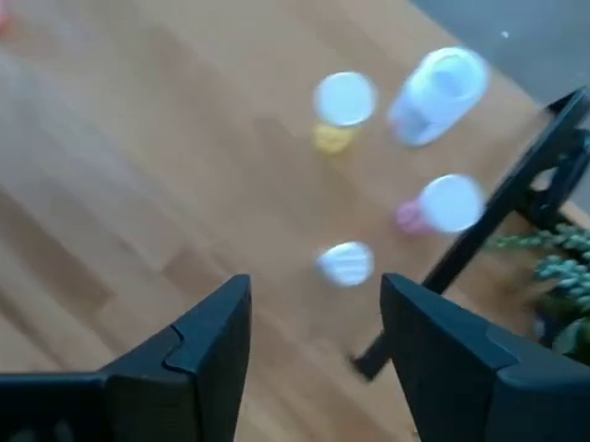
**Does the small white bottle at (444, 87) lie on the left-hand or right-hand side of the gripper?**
right

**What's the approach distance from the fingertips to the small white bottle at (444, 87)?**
0.103 metres

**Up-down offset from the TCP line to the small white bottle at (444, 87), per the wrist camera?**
up: 0.050 metres

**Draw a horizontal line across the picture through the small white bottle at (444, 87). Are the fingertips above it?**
no

